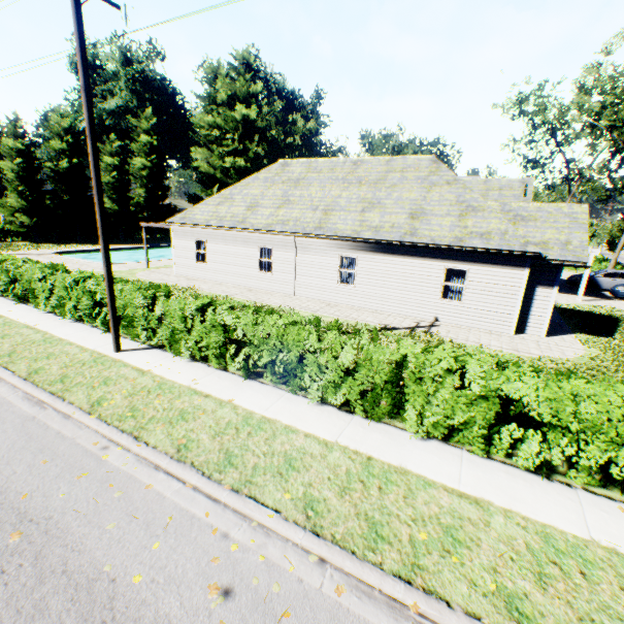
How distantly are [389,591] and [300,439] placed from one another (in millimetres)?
2882

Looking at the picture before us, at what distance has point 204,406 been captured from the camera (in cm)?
734

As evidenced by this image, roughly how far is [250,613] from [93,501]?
2.95m

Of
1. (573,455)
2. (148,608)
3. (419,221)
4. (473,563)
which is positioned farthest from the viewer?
(419,221)

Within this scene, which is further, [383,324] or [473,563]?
[383,324]

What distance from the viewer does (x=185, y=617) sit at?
3605 mm

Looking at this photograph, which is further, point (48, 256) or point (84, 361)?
point (48, 256)

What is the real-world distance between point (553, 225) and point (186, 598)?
16546mm

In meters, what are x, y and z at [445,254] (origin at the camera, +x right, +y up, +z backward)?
(5.78, 2.51, -14.41)

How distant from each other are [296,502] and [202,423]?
2.74m

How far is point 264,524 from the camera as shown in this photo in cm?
474

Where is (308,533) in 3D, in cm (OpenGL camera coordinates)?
(-4, -306, -454)

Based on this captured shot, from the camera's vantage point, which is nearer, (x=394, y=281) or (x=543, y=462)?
(x=543, y=462)

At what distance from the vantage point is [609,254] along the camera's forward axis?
7062 centimetres

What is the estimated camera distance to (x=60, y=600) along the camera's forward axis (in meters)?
3.68

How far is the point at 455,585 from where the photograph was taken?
4.00m

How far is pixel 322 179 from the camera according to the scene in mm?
19739

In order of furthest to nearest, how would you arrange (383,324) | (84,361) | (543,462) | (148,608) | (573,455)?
(383,324)
(84,361)
(573,455)
(543,462)
(148,608)

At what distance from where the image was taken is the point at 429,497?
17.3 feet

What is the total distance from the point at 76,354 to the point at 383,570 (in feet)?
31.6

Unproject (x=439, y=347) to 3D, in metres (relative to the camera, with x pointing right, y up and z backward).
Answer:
(2.60, -0.71, -6.73)

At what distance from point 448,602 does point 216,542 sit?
2.97 m

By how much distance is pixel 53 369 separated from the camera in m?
8.56
